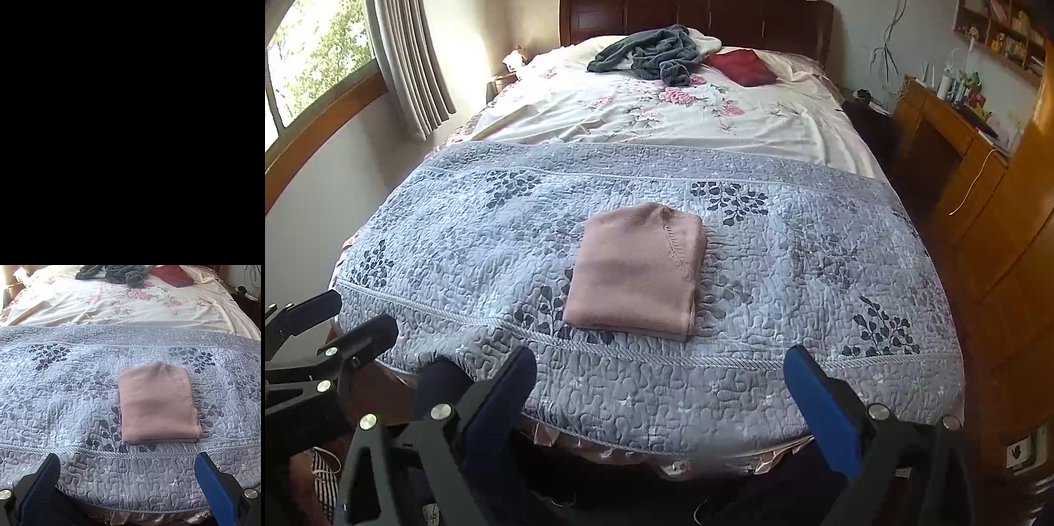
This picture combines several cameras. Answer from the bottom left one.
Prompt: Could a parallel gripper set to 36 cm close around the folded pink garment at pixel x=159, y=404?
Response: Yes

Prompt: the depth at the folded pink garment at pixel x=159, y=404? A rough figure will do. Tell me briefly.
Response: About 53 cm.

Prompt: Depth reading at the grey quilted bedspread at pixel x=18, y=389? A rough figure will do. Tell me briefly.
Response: It's 58 cm away.

